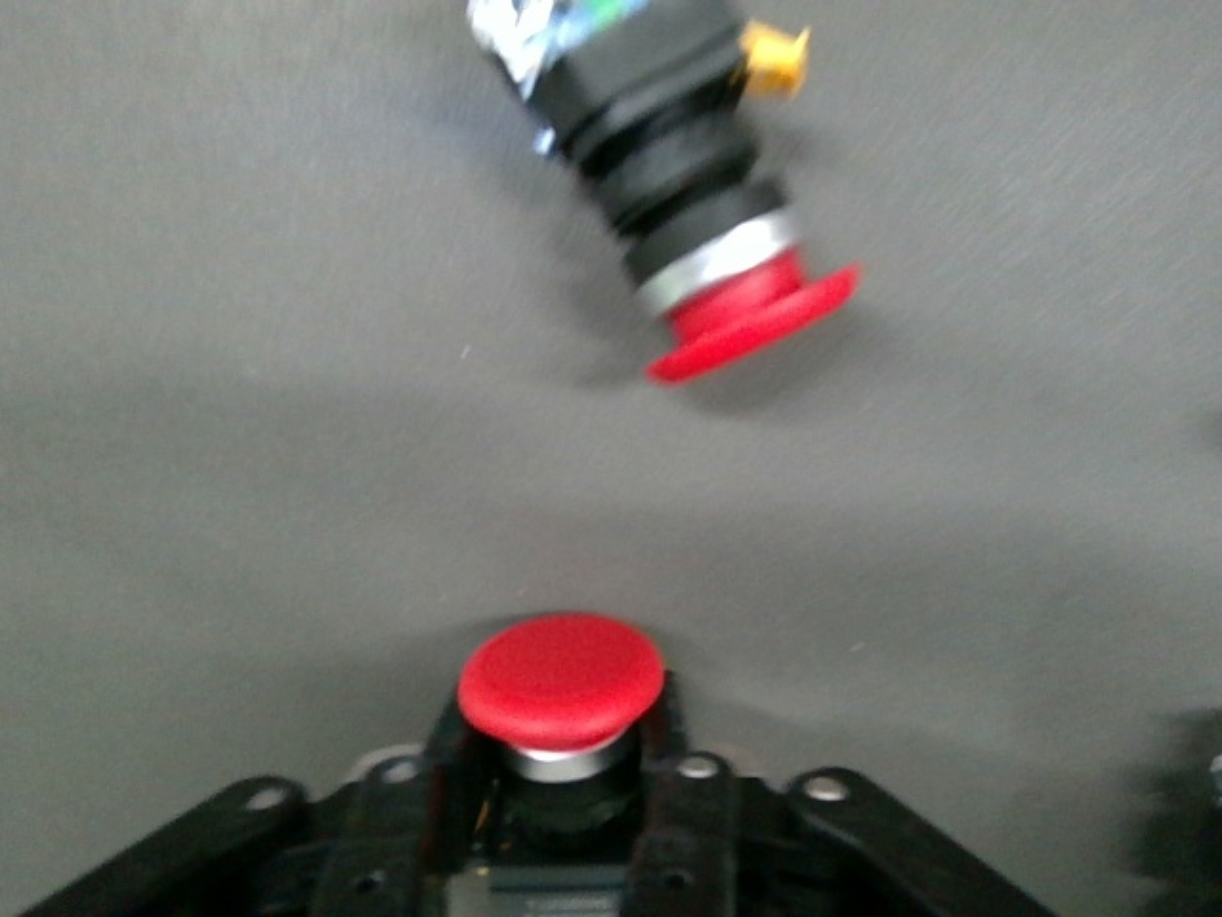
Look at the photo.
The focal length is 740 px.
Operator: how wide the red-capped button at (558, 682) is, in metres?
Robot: Around 0.036 m across.
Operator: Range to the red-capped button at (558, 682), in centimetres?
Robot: That's 13.3 cm.
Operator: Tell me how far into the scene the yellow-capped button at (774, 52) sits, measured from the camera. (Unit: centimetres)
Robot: The camera is 11.2 cm from the yellow-capped button at (774, 52).
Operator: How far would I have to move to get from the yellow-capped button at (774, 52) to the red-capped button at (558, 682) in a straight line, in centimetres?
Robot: I get 11.0 cm.
